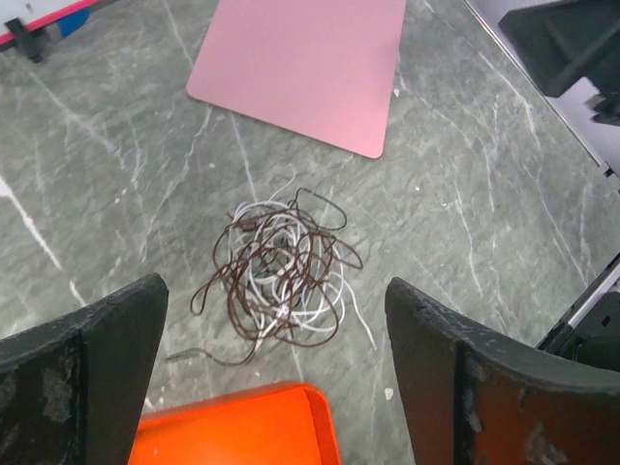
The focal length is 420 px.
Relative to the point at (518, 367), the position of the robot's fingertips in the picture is higher.
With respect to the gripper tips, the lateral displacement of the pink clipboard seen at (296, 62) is 0.9 cm to the right.
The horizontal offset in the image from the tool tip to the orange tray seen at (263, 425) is 1.8 cm to the left.
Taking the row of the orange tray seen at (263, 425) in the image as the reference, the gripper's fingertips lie above it.
